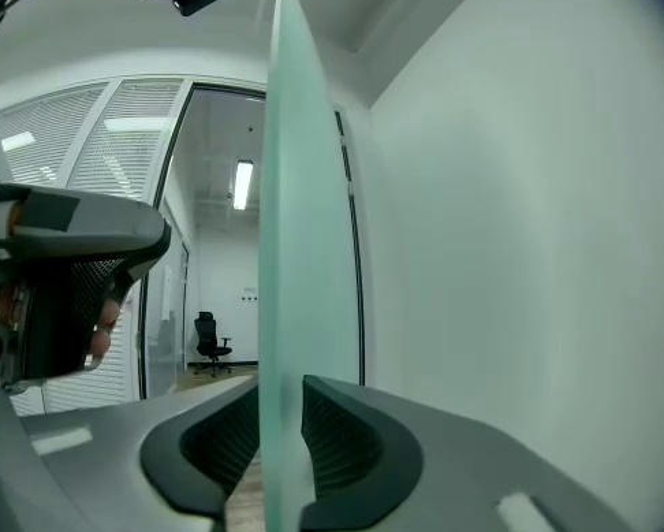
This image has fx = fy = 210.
Input: closest to cam between pixel column 189, row 324 and pixel column 116, row 394?
Output: Pixel column 116, row 394.
Input: Depth of pixel column 137, row 354 from the viewer, in cm?
Output: 42.5 centimetres.
Input: Roughly how much farther back than pixel column 452, row 338 is pixel column 409, row 148, in cm?
Output: 20.8 centimetres.
Input: Is pixel column 103, row 309 more remote from the camera than pixel column 232, row 323?
Output: No.
Input: Estimate the real-world distance between pixel column 452, row 338 and pixel column 137, row 354. Use cm.
Output: 107.0 centimetres.
